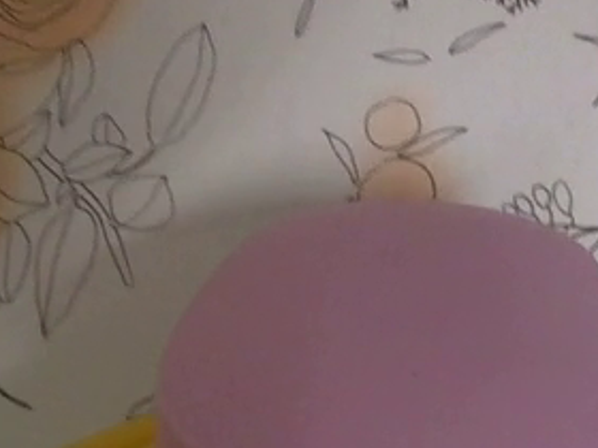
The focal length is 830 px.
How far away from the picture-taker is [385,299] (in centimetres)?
7.9

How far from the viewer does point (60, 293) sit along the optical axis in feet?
0.389

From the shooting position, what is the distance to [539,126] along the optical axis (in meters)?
0.120

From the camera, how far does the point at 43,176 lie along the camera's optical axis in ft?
0.406

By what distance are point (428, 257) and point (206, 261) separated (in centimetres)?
4.2

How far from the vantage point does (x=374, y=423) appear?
0.066 metres

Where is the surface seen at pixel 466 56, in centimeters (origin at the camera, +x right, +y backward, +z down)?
(2.6, -12.4, -2.6)

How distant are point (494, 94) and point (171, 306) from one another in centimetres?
5.6

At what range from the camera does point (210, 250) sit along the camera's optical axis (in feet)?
0.389

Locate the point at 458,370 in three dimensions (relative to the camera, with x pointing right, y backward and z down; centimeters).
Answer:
(1.4, -7.1, 1.2)

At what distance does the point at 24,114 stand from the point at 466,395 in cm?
8.6

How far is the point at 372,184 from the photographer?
0.120m

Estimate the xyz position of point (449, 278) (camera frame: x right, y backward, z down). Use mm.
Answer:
(15, -82, 5)

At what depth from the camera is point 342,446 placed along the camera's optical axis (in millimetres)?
65

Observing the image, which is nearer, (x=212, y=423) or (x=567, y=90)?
(x=212, y=423)

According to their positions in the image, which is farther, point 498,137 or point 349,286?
point 498,137

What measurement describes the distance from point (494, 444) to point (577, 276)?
2.4 centimetres

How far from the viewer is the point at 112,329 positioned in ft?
0.381

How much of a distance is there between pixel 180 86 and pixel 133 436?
5.6 centimetres

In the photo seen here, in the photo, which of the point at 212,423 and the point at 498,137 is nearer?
the point at 212,423
